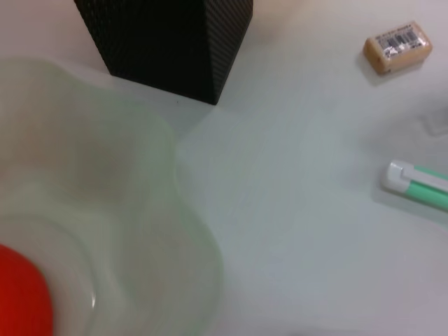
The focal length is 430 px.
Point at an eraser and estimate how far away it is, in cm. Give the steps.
Location: (398, 47)
Opposite edges: (390, 31), (405, 69)
Apparent span = sqrt((405 - 390)^2 + (69 - 31)^2) = 41 px
Actual span: about 2.5 cm
Depth = focal length * actual span / apparent span = 430 * 2.5 / 41 = 26.2 cm
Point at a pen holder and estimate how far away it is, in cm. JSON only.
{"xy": [169, 42], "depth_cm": 21.3}
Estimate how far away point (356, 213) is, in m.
0.232
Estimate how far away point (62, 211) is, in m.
0.239
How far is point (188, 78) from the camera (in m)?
0.240
